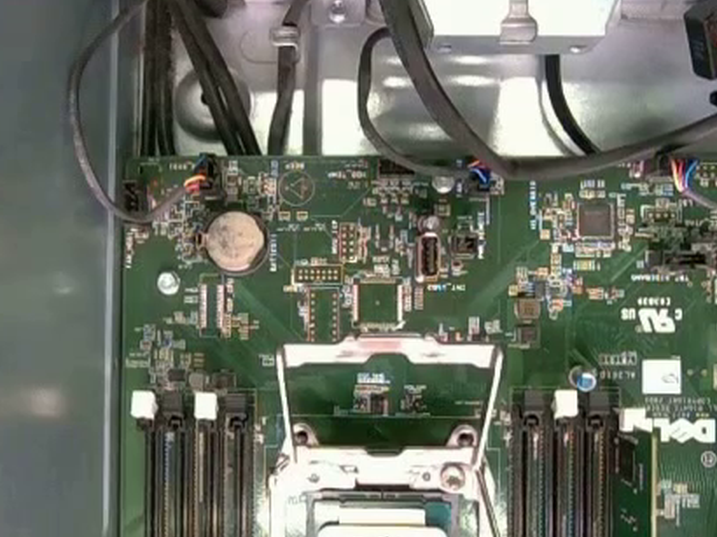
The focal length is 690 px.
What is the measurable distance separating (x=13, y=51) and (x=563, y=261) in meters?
0.177

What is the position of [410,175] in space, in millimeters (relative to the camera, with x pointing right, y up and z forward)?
(17, 32, 239)

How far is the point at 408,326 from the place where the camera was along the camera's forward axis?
0.776 feet

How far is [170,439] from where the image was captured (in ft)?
0.755

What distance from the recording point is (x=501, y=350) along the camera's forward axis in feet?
0.774

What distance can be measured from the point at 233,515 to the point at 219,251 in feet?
0.296

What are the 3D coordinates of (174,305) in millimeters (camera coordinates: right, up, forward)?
(-64, -13, 238)

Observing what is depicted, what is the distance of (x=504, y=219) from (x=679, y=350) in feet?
0.243

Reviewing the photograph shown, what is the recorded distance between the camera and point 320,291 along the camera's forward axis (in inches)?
9.35

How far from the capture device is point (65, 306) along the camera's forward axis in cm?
19.9

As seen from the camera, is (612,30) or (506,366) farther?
(612,30)

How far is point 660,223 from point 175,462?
0.604 ft

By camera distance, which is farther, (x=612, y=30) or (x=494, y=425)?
(x=612, y=30)

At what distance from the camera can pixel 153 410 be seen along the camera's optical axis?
22.0cm

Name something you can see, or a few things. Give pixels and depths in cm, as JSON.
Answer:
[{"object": "cover", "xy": [390, 350], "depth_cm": 23.6}]

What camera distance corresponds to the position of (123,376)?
236 mm

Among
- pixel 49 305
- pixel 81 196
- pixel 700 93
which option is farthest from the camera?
pixel 700 93

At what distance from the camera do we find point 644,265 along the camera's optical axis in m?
0.238
